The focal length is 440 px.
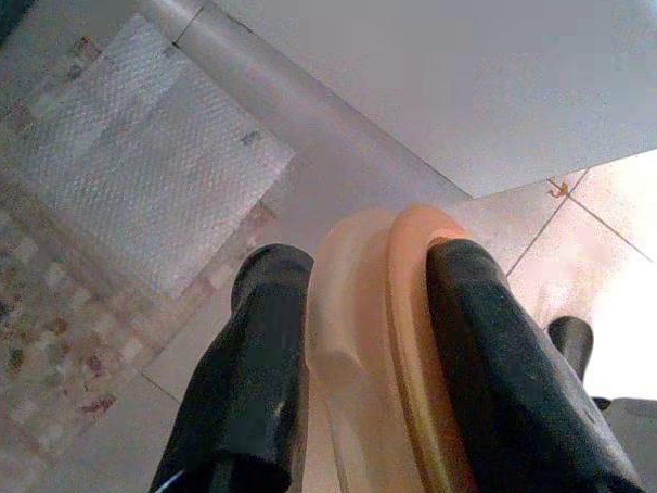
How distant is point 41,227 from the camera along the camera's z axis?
1.974 feet

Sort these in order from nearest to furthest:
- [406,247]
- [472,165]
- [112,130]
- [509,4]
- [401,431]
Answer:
[401,431]
[406,247]
[509,4]
[472,165]
[112,130]

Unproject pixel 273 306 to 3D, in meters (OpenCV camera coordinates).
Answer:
(-0.008, 0.009, 0.066)

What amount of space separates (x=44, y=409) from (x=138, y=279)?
227 millimetres

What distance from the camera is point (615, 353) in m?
0.614

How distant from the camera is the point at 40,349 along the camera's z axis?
610 mm

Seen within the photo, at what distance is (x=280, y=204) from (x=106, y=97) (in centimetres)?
28.0

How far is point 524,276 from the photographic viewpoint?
0.615m

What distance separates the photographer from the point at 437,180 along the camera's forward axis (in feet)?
1.998

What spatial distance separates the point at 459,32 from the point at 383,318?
0.894 ft

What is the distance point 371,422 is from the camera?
64 mm

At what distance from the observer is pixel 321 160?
1.971 feet

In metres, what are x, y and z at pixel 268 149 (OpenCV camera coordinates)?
(-0.083, -0.132, 0.598)

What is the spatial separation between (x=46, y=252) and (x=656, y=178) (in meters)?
0.872

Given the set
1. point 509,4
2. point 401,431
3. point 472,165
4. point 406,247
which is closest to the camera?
point 401,431

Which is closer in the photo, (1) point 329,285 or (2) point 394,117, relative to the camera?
(1) point 329,285

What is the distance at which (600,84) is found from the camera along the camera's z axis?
0.782ft

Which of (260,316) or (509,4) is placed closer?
(260,316)

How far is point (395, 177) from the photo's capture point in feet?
1.985

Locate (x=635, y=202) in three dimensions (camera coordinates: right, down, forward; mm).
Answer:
(445, -64, 617)

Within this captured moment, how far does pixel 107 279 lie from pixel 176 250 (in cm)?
10.4

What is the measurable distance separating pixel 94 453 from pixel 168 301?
9.42 inches
